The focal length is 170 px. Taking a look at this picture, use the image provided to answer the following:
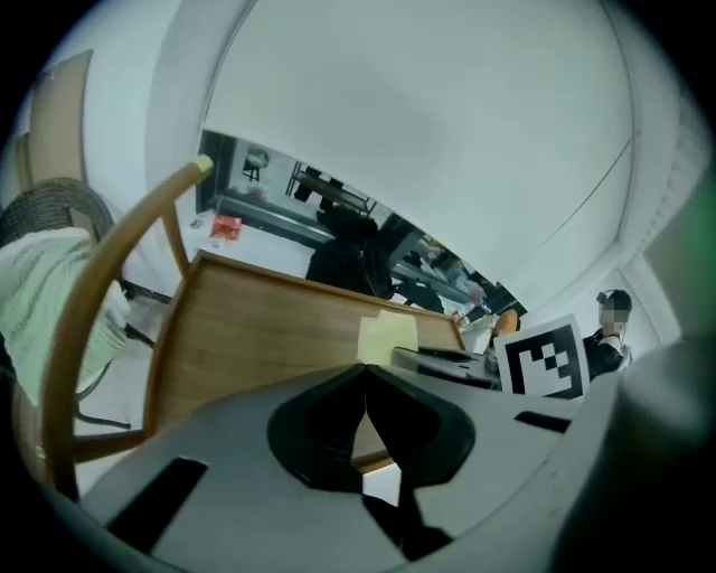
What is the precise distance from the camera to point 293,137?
1.214 ft

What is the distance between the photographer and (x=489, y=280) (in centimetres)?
100.5

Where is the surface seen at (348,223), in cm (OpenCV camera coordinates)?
(-6.9, -32.0, 86.2)

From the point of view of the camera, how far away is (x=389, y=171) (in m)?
0.481

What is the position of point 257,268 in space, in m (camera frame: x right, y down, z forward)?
(-0.165, -0.025, 0.243)

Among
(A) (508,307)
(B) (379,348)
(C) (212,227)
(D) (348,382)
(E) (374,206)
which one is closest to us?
(D) (348,382)

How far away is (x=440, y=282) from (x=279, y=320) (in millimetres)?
1307

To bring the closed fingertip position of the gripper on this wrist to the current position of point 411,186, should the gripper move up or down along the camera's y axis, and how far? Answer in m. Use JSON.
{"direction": "up", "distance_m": 0.389}

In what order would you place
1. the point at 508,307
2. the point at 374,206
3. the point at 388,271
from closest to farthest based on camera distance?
the point at 388,271 < the point at 374,206 < the point at 508,307

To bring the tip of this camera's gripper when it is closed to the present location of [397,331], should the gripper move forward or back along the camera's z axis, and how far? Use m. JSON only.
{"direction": "forward", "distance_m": 0.101}

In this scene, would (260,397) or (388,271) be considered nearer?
(260,397)

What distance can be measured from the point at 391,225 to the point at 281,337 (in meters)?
0.808

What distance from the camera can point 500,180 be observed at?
50.2 cm

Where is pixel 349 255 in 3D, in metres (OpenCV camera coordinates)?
(-0.049, -0.115, 0.682)

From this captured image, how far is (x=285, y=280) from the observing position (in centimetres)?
26.6

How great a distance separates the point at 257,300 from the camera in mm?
232

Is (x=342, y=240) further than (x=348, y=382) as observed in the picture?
Yes

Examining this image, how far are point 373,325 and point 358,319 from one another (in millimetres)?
106

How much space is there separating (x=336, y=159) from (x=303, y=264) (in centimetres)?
41.9

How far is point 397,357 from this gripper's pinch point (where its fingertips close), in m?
0.095

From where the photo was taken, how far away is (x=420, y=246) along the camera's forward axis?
146.7cm

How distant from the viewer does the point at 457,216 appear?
2.054 feet

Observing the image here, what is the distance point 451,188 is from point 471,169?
10.5 centimetres

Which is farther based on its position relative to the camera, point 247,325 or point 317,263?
point 317,263

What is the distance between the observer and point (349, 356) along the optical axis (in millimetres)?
266

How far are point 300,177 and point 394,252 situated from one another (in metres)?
0.958

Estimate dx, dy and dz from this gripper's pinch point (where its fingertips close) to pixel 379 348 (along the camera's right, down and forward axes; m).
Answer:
(0.015, 0.028, 0.093)
